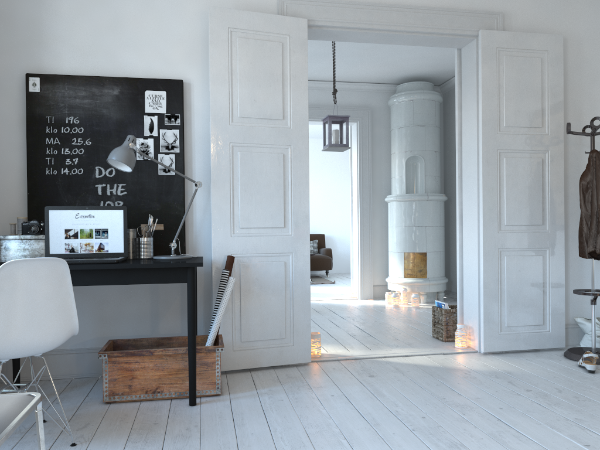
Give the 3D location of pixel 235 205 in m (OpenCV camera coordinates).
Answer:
(-0.41, -0.19, 3.36)

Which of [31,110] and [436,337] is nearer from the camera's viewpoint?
[31,110]

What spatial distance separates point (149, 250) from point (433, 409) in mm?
1829

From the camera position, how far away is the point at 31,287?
208 cm

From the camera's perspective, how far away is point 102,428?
245cm

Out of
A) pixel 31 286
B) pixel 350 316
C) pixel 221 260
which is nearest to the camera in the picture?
pixel 31 286

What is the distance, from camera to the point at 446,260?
6.98 meters

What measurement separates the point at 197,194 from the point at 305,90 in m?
1.01

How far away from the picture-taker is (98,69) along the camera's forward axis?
3.34m

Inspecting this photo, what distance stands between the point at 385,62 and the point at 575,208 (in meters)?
2.85

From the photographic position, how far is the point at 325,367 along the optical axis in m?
3.49

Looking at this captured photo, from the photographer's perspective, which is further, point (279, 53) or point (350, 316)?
point (350, 316)

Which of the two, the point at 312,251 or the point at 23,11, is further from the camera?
the point at 312,251

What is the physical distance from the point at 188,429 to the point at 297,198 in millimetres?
1652

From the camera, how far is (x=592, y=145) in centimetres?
362

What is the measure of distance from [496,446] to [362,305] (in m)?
4.05

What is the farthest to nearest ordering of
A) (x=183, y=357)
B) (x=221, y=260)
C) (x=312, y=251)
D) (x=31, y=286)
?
(x=312, y=251) → (x=221, y=260) → (x=183, y=357) → (x=31, y=286)

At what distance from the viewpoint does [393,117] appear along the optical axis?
6.57 metres

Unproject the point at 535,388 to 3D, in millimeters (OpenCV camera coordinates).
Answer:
(1348, 882, 2970)

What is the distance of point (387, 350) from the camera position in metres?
3.91

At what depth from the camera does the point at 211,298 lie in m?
3.33

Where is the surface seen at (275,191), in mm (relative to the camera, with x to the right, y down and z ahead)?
(-161, -282, 3440)

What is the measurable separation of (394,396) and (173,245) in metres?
1.55
